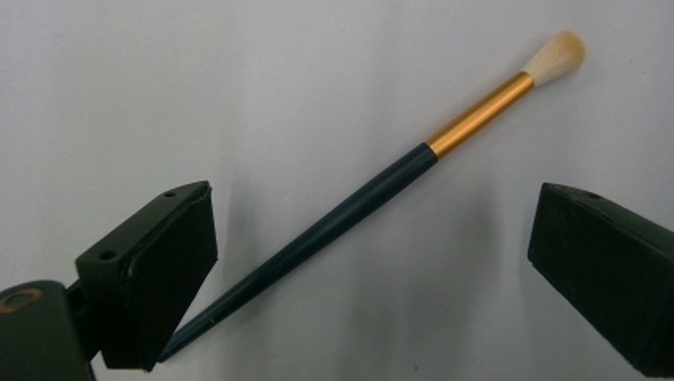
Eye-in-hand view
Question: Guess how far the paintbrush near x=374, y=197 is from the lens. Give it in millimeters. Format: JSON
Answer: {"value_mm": 102}

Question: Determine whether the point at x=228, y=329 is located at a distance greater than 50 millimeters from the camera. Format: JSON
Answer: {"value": true}

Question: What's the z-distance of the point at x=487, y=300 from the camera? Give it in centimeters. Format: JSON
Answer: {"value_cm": 10.6}

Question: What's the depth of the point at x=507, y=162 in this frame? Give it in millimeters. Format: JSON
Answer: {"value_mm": 106}

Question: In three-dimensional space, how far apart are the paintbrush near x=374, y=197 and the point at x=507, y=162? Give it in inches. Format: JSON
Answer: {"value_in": 1.7}

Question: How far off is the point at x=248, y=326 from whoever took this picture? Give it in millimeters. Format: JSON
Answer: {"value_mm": 109}

